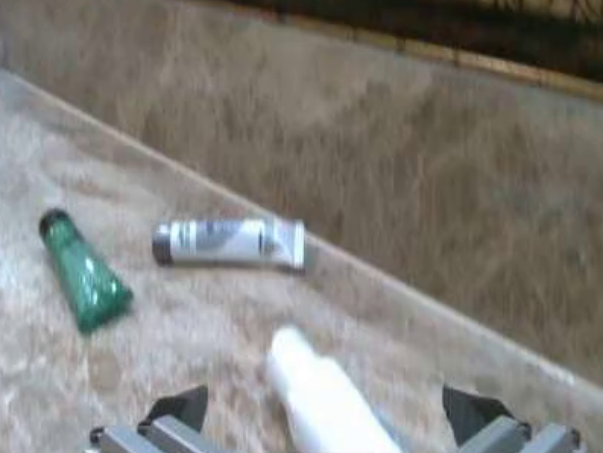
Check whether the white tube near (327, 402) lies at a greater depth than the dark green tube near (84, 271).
No

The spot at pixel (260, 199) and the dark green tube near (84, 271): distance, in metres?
0.157 m

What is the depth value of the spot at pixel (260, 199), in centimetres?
44.0 cm

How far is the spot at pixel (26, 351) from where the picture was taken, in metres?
0.304 m

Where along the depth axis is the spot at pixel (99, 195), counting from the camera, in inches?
18.3 in

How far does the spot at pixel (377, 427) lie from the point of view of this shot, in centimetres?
22.0 cm

